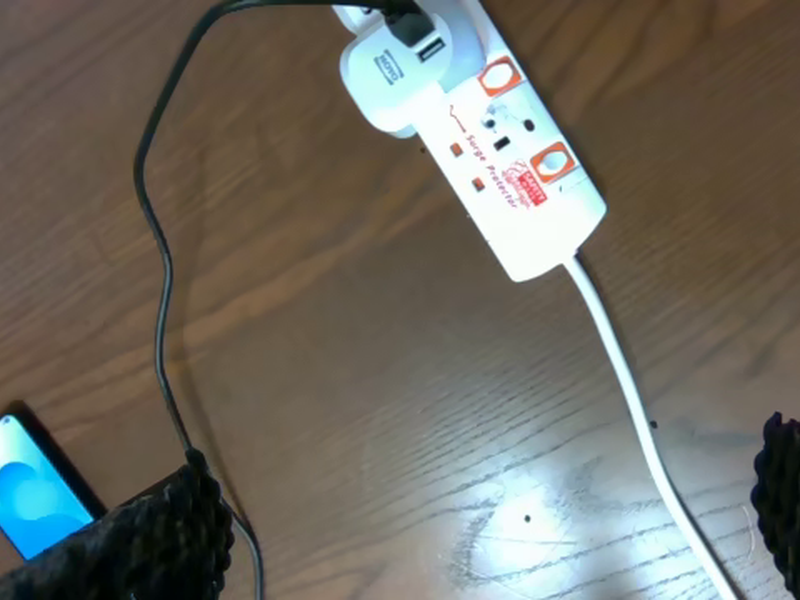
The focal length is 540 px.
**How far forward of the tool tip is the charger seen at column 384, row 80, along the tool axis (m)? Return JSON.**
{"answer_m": 0.208}

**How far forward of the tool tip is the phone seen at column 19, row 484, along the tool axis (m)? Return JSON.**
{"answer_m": 0.219}

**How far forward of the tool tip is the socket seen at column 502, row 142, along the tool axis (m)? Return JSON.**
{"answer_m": 0.225}

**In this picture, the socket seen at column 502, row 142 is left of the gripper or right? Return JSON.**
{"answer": "right"}

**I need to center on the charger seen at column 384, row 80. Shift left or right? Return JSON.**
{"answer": "left"}

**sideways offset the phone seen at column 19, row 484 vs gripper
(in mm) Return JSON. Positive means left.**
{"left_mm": 326}

